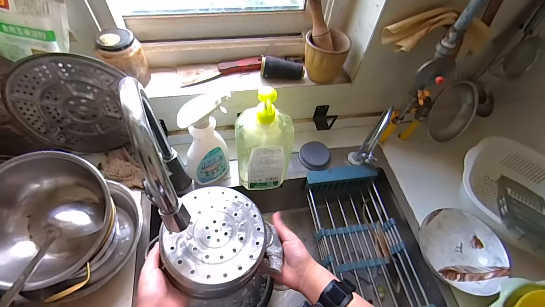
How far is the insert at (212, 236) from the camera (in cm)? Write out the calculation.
Edge pixels: (210, 186), (210, 298)
Physical span ≈ 17.5 cm
Apparent span = 298 - 186 = 112 px
Focal length ≈ 270 px
Distance = focal length * physical span / apparent span = 270 * 17.5 / 112 = 42.2 cm
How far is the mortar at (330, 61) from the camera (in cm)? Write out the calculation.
Edge pixels: (329, 29), (329, 82)
Physical span ≈ 12.5 cm
Apparent span = 82 - 29 = 53 px
Distance = focal length * physical span / apparent span = 270 * 12.5 / 53 = 63.7 cm
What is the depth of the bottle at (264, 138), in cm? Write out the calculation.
Edge pixels: (263, 86), (263, 190)
Physical span ≈ 21.7 cm
Apparent span = 190 - 86 = 104 px
Distance = focal length * physical span / apparent span = 270 * 21.7 / 104 = 56.3 cm
